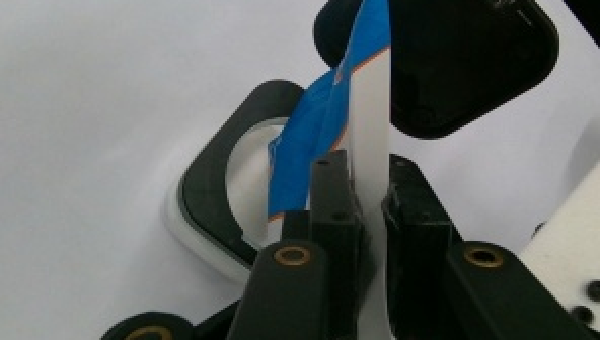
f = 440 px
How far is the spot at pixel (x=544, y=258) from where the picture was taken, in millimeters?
101 mm.

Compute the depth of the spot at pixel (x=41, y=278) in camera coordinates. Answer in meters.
0.210 m.

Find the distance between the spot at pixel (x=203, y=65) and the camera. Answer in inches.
10.3 in.

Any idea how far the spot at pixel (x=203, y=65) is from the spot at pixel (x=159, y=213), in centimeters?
9.0 cm.

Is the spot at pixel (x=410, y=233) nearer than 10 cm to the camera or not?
Yes.

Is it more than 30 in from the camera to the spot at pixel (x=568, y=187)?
No.

